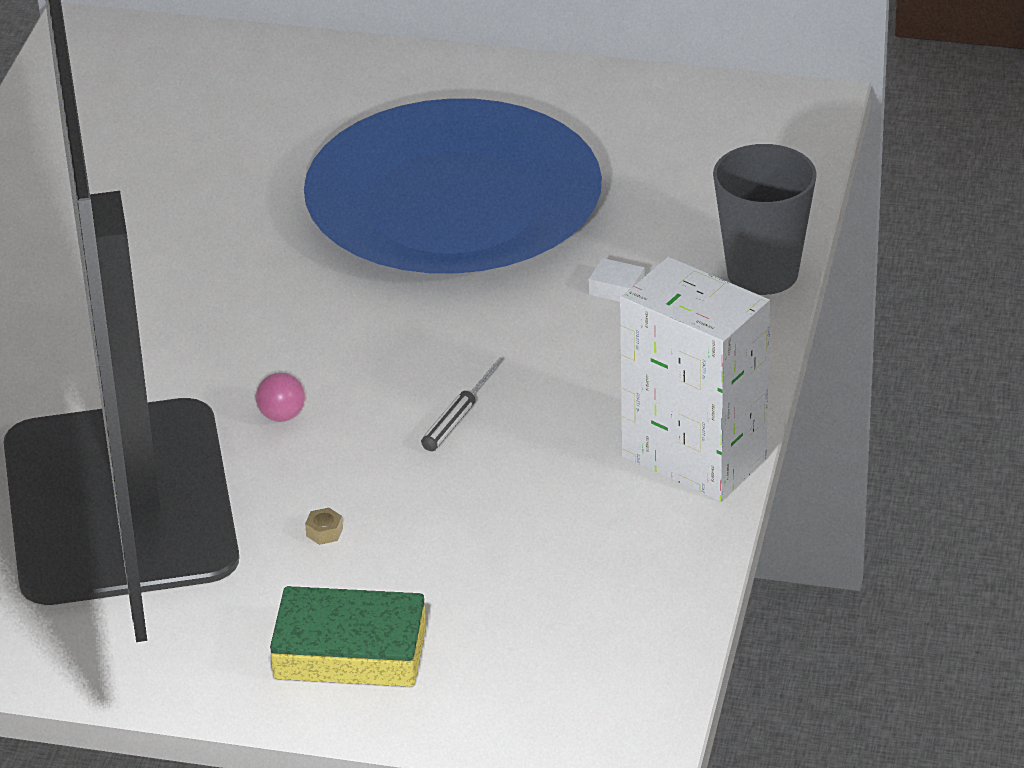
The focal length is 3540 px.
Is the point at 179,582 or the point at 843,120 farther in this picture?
the point at 843,120

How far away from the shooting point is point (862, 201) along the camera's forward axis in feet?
10.824

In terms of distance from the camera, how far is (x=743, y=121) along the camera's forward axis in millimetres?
3173

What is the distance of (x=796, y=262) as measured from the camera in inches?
116.81

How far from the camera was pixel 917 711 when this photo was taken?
3.468 metres

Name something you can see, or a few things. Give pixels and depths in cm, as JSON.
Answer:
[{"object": "nut", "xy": [327, 521], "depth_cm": 276.0}, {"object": "block", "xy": [614, 279], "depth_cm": 297.0}]

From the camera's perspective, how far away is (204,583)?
271.5 centimetres

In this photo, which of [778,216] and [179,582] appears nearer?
[179,582]

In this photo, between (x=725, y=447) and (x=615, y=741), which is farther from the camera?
(x=725, y=447)

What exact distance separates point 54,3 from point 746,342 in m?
0.616

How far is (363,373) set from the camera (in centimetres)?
290.9

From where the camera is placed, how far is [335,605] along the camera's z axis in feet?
8.672

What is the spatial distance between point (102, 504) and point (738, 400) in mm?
505

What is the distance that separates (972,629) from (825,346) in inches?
13.93

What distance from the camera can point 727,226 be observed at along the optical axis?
294.1cm

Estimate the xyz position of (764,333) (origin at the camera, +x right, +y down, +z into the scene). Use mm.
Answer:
(194, -39, 2722)

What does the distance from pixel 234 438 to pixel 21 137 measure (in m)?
0.481

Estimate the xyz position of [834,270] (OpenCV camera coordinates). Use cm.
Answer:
(30.6, -10.8, 335.7)
